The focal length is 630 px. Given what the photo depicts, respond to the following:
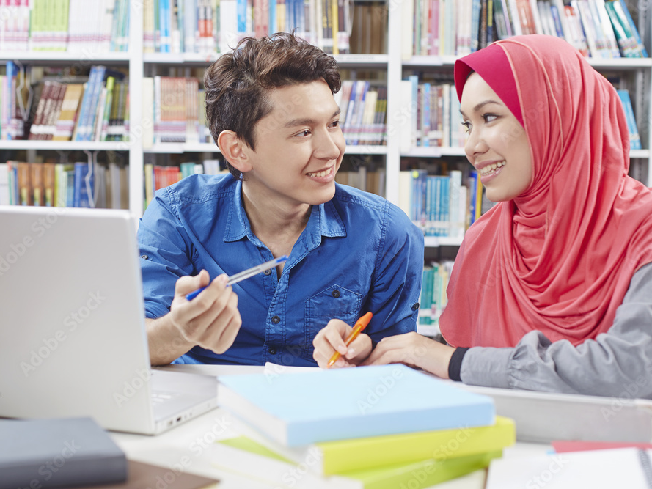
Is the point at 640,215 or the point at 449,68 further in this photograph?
the point at 449,68

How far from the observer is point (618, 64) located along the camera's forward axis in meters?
2.44

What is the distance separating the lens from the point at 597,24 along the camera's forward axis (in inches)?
97.2

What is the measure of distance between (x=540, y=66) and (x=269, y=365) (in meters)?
0.75

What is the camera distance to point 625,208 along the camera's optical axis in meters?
1.08

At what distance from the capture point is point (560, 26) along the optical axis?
250 cm

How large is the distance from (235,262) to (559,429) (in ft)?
2.81

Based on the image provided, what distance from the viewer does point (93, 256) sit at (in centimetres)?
70

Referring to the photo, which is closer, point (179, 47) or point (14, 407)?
point (14, 407)

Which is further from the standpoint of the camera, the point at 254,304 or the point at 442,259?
the point at 442,259

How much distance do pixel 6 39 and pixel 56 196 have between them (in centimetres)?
68

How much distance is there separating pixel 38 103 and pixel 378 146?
1.48m

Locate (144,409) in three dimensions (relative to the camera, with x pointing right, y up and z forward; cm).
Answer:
(-21, -19, 74)

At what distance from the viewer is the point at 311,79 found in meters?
1.41

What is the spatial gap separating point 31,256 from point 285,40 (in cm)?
92

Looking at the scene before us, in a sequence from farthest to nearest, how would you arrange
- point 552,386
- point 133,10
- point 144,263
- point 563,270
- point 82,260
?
point 133,10 > point 144,263 > point 563,270 > point 552,386 > point 82,260

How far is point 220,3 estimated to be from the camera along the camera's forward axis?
8.46 ft

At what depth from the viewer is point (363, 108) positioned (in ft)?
8.45

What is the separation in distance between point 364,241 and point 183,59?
1527 millimetres

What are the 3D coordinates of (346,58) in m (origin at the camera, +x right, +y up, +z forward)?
(0.08, 0.74, 2.51)

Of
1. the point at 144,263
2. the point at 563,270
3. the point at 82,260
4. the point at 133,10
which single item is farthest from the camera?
the point at 133,10

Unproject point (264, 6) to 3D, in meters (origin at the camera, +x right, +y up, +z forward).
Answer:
(-0.25, 0.97, 2.58)

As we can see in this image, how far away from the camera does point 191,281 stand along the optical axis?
3.10ft
